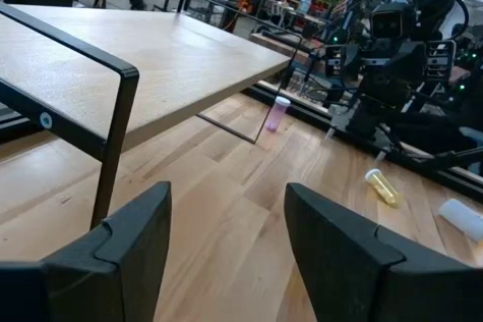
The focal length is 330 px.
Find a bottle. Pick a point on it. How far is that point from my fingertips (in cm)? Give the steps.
Where the fingertips would meet: pixel (235, 199), depth ≈ 11.0 cm
Bottle: pixel (375, 178), depth ≈ 53.1 cm
Ahead = object depth - fingertip depth = 53.1 - 11.0 = 42.1 cm
Right of the fingertips ≈ 26.8 cm
Down from the fingertips ≈ 4.1 cm
Distance = √(ahead² + right² + down²) = √(42.1² + 26.8² + 4.1²) = 50.1 cm
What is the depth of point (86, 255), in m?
0.060
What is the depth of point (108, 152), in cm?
14.0
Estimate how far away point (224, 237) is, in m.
0.330
